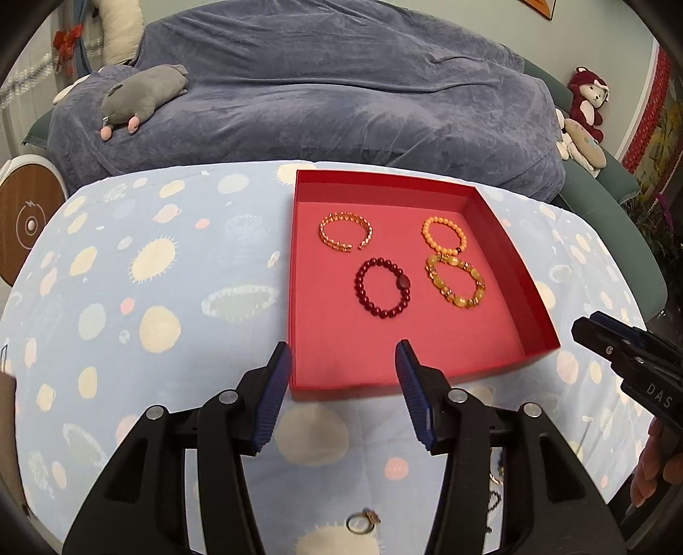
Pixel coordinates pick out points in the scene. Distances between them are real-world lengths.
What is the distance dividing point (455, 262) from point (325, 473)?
0.250 metres

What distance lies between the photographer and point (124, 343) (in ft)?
0.590

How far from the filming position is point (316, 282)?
25.0 centimetres

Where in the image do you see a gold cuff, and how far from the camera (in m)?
(344,232), 0.295 m

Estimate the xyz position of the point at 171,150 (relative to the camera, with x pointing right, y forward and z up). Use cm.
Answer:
(-53.9, 63.0, 40.2)

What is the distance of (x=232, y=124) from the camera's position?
0.645 meters

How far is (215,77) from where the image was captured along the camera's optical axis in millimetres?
823

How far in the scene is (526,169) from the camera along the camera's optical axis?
81.2 cm

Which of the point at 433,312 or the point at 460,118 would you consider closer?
the point at 433,312

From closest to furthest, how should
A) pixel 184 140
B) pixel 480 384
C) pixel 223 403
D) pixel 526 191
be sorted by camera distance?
pixel 223 403 → pixel 480 384 → pixel 184 140 → pixel 526 191

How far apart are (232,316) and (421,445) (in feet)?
0.633

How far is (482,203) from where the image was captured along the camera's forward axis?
0.988 feet

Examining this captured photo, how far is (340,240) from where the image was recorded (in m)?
0.286

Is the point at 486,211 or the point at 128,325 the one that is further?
the point at 486,211

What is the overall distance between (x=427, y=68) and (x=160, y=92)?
112.6 centimetres

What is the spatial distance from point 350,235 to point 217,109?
74.1cm

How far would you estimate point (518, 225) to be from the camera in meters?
0.370

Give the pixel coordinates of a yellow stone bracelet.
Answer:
(455,281)

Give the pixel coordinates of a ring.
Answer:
(362, 522)

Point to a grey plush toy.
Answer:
[140, 97]

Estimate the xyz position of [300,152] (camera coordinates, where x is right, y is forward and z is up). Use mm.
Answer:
(-126, 721, 375)

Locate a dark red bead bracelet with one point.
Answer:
[382,287]

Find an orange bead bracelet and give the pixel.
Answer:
[442,234]
